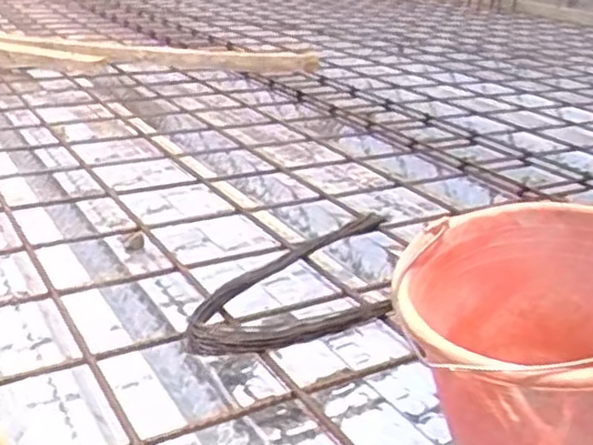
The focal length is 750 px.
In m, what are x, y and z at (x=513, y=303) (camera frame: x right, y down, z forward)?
(0.198, 0.074, 0.679)

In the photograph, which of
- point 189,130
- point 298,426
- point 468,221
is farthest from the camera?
point 189,130

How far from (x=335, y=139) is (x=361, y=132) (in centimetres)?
9.7

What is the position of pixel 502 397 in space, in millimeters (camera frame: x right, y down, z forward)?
(137, 117, 497)

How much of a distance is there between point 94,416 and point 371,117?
1078mm

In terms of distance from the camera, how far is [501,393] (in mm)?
493

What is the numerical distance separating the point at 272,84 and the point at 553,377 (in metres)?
1.83

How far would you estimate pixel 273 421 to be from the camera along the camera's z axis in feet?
2.33

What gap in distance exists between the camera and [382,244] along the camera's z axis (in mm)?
1115

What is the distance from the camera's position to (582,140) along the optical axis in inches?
68.27

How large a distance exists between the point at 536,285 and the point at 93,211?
0.84 meters

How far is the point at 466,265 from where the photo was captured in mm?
663

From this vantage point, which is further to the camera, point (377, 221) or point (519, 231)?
point (377, 221)

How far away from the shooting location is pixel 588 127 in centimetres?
178.5

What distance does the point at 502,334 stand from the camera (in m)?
0.69

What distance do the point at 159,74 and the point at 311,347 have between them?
5.630ft

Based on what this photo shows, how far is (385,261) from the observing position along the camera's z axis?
44.48 inches

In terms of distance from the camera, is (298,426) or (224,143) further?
(224,143)

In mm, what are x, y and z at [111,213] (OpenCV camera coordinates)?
(-304, -15, 1258)

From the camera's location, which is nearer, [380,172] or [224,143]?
[380,172]

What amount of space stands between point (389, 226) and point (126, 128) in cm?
91.0

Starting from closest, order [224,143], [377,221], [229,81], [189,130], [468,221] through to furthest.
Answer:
[468,221], [377,221], [224,143], [189,130], [229,81]

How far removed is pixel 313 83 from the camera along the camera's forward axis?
7.097 ft
